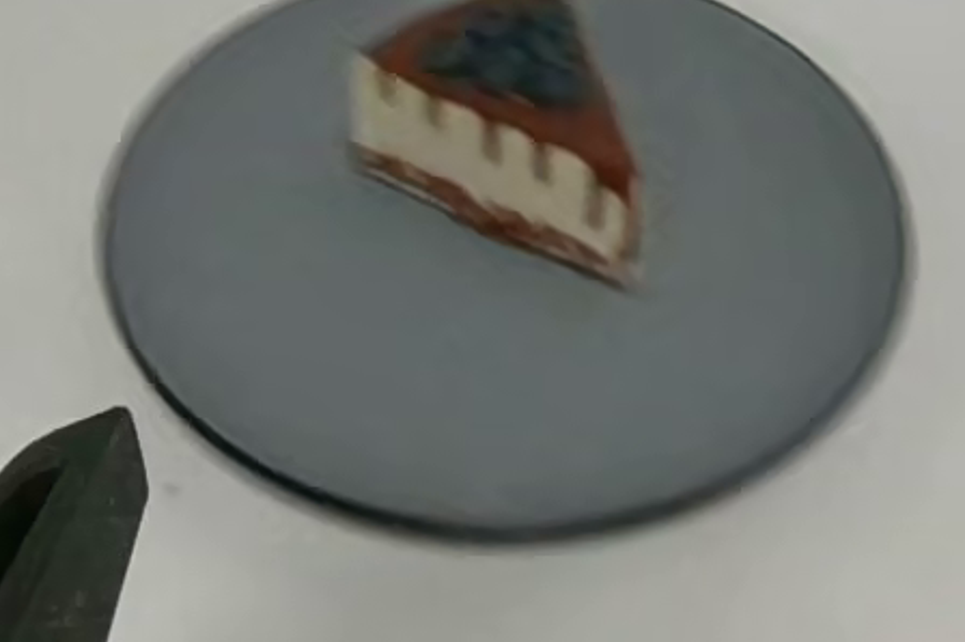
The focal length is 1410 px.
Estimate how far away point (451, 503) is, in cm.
36.2
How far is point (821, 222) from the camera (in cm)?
41.5
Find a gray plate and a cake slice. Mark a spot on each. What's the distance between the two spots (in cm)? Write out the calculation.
Gray plate: pixel (492, 399), depth ≈ 38.3 cm
Cake slice: pixel (481, 98), depth ≈ 38.3 cm
Offset in the image plane ≈ 8.2 cm
Depth offset = 38.3 - 38.3 = 0.0 cm
Distance = sqrt(offset in the image plane^2 + depth offset^2) = sqrt(8.2^2 + 0.0^2) = 8.2 cm
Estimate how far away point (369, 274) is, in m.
0.407
